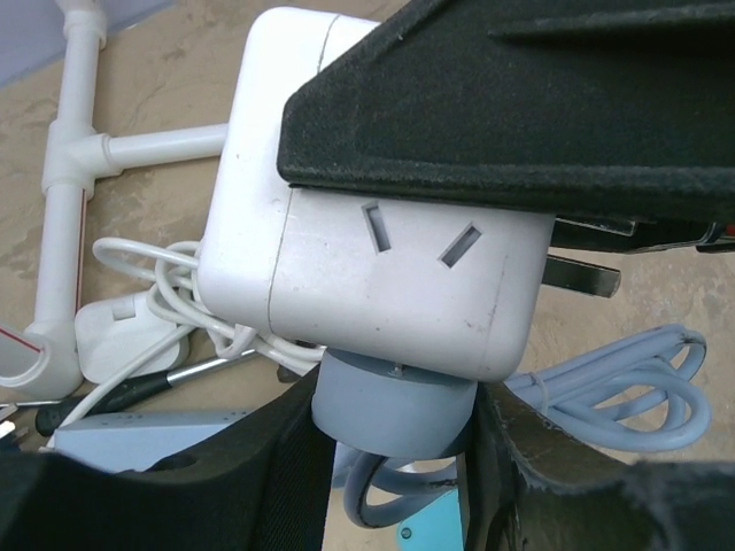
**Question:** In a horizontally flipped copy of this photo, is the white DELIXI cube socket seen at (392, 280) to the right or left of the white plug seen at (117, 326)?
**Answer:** left

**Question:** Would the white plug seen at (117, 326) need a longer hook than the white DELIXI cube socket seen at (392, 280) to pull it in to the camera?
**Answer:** yes

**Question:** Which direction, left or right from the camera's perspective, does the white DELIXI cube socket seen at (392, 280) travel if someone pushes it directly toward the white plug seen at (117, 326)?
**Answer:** left

